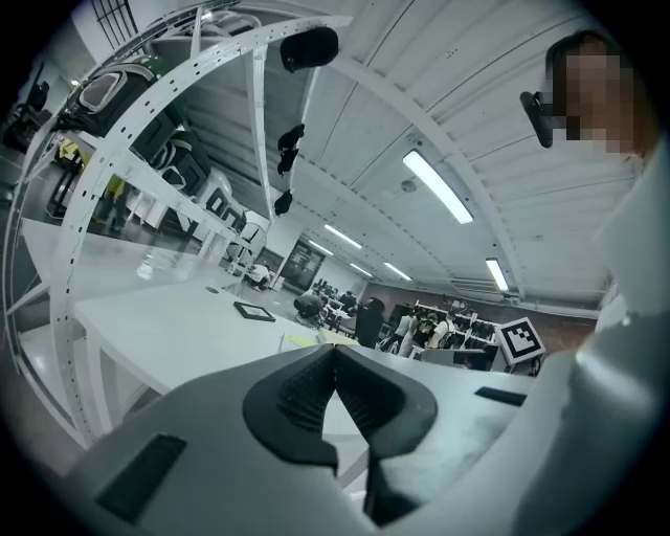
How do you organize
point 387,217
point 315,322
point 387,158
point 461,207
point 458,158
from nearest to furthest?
1. point 458,158
2. point 461,207
3. point 387,158
4. point 387,217
5. point 315,322

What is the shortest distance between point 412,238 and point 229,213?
137.46 inches

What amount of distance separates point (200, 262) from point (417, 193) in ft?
9.79

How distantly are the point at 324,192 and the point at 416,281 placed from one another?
385.6 cm

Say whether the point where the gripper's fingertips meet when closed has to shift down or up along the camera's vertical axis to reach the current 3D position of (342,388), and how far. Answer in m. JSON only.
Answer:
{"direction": "down", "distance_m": 0.030}

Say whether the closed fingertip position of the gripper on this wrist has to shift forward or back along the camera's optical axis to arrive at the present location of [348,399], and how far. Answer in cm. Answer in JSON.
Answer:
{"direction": "back", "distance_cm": 2.4}

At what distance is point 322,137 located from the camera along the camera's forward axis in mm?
1939

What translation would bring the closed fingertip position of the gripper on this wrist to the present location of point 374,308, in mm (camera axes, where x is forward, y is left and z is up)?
(1526, -438, -383)

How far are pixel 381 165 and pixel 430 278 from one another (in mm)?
3670

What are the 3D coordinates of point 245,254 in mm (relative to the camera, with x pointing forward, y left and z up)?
(2616, 1561, 231)

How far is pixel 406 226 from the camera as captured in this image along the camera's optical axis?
121.38 inches

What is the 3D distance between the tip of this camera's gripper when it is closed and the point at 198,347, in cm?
32.7

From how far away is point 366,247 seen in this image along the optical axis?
4.63 m

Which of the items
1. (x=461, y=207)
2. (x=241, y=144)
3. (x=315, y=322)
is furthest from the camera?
(x=315, y=322)

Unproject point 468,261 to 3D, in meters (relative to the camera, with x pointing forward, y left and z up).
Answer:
(2.879, -3.017, 0.147)

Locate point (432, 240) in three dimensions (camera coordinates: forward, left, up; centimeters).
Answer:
(300.2, -212.5, 58.6)

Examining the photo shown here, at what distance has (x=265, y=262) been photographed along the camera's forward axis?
4539 millimetres

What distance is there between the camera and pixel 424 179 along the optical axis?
1457 mm

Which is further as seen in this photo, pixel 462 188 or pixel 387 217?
pixel 387 217

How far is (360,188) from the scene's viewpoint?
2715 mm

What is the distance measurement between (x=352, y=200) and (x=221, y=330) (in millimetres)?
3060

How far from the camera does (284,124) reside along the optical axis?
0.81 metres

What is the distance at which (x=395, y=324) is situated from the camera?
4.63 m

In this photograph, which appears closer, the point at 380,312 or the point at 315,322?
the point at 380,312

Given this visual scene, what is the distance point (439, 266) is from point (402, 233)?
1.48 meters

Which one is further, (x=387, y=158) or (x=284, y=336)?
(x=387, y=158)

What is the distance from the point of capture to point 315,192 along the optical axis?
11.266 ft
